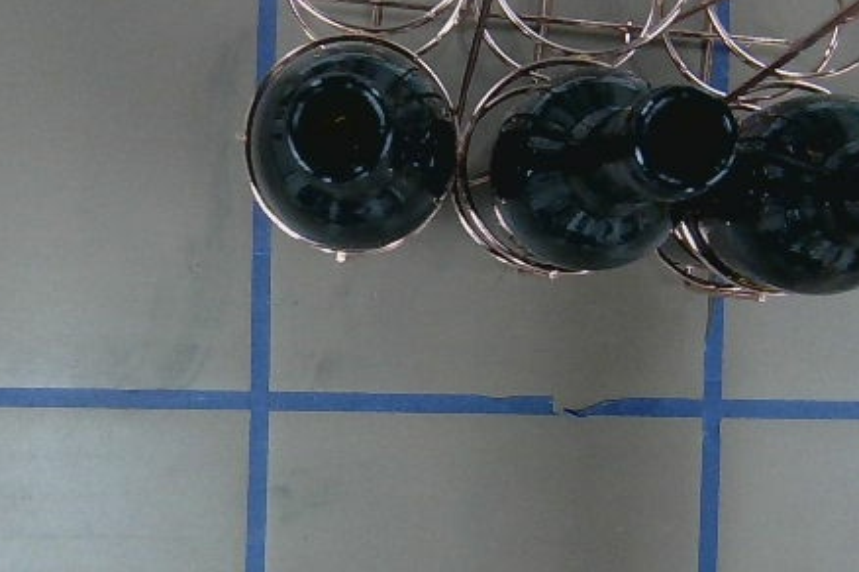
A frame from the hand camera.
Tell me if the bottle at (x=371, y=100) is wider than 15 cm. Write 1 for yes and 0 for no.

0

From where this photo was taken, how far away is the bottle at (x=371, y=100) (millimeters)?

Around 225 mm.

